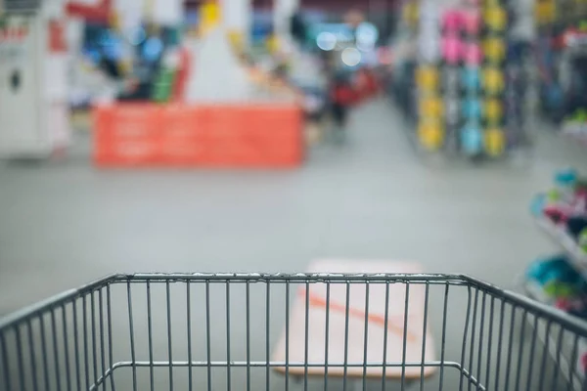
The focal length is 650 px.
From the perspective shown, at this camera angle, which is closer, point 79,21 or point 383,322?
point 383,322

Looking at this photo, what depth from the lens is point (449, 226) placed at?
604cm

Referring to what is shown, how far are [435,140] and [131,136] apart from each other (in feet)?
14.9

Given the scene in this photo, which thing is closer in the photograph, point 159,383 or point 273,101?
point 159,383

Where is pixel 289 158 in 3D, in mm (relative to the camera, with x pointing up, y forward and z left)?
(534, 9398, 64)

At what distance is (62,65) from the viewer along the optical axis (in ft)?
33.0

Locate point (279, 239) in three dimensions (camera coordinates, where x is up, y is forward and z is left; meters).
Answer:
(-0.38, 5.52, 0.12)

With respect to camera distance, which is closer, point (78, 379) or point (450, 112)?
point (78, 379)

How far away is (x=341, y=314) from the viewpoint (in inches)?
102

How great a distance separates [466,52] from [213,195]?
4608 mm

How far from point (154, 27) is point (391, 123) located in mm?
8472

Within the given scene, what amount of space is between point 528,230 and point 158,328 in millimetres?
3774

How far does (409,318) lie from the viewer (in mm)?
2520

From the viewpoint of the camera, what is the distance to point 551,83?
53.7 ft

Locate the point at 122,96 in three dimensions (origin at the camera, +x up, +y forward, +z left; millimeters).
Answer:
(1966, 12781, 3380)

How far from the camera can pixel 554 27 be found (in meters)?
15.5

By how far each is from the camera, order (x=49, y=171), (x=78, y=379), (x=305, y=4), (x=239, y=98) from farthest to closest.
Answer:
(x=305, y=4) → (x=239, y=98) → (x=49, y=171) → (x=78, y=379)

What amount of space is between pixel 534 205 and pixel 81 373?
312cm

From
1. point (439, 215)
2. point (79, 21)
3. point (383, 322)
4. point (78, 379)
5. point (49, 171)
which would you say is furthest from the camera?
point (79, 21)

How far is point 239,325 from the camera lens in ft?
12.2

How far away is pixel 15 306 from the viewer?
399cm

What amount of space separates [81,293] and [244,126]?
7.85m

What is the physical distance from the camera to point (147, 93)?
41.3 feet
